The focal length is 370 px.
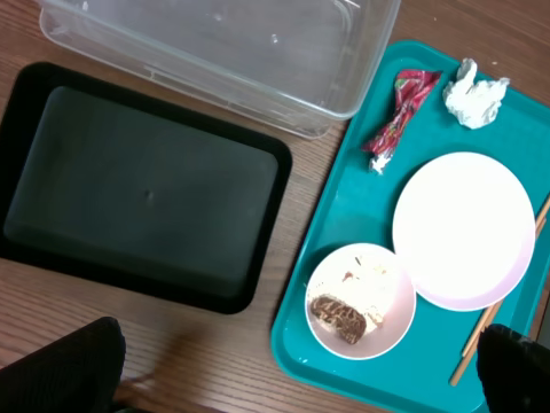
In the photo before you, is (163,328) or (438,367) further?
(438,367)

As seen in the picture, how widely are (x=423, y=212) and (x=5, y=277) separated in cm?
45.2

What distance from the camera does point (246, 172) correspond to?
0.415 m

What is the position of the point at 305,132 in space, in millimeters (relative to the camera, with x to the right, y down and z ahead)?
(35, -83, 416)

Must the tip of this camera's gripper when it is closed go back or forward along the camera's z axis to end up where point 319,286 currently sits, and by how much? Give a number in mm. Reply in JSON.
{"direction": "forward", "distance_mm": 309}

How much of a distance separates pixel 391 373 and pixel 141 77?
434 mm

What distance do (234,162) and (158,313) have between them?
180 millimetres

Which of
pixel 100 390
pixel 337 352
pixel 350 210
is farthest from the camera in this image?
pixel 350 210

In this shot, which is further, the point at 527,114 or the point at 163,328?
the point at 527,114

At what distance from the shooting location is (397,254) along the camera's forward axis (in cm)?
41.9

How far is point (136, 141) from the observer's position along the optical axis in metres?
0.403

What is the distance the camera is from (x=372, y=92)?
432 millimetres

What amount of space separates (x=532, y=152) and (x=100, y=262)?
0.530m

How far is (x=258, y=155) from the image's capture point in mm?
417

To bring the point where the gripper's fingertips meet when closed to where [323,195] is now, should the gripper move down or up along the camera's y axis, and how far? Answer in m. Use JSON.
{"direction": "up", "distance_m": 0.046}

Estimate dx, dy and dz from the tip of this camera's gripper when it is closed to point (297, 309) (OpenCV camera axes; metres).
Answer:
(0.020, 0.082, 0.324)

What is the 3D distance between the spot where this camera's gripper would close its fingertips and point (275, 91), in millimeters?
259

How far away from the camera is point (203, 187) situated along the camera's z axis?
41.0cm

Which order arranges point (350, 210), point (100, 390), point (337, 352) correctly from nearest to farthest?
point (100, 390)
point (337, 352)
point (350, 210)

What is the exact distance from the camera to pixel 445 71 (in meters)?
0.438

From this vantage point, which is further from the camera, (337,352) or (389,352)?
(389,352)

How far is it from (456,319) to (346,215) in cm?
19.0

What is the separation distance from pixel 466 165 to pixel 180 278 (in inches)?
13.87

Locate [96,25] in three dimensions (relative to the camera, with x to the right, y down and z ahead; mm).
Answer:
(-150, -152, 324)

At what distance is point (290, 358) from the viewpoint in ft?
1.363

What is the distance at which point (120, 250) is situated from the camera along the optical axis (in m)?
0.399

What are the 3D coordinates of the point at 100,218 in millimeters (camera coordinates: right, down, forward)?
(-180, 13, 398)
